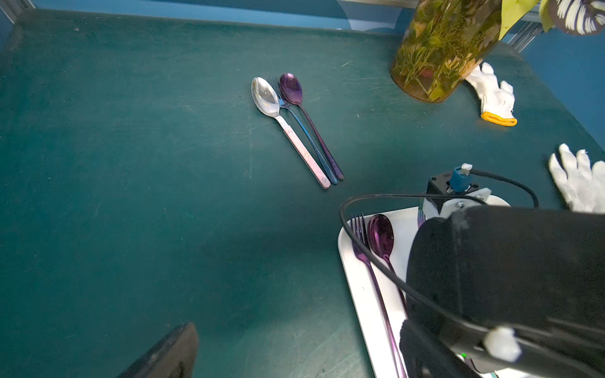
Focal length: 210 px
> how much to move the arm left or right and up or down so it lines up with the purple spoon at (x=290, y=87)
Answer in a sentence.
Adjust 13 millimeters left and 88 millimeters up.
> gap between jaw tips and the purple fork at (x=358, y=223)? Tell me briefly.
206 millimeters.
> If the end effector wanted to touch the silver spoon at (x=263, y=93), how should it shift along each of its own axes? Tell me briefly.
Estimate: 56 millimeters left, 79 millimeters up and 311 millimeters forward.
> Give me the range from the camera to the purple spoon at (x=290, y=87). Answer in a sentence.
It's roughly 354 millimeters from the lens.
